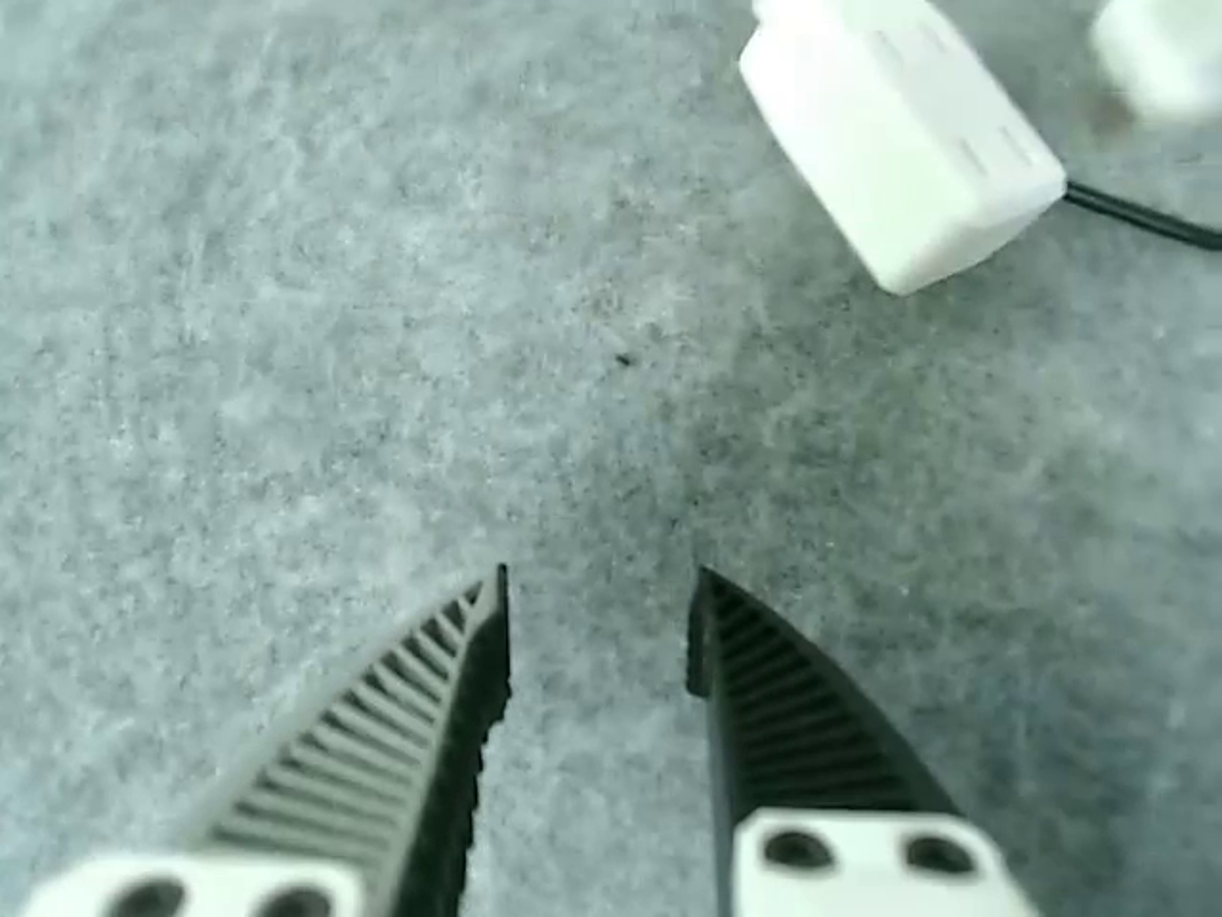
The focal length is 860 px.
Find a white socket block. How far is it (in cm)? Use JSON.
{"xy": [898, 144], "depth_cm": 12.7}
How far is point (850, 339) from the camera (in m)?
0.15
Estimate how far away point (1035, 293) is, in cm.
14.7
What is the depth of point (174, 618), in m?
0.16
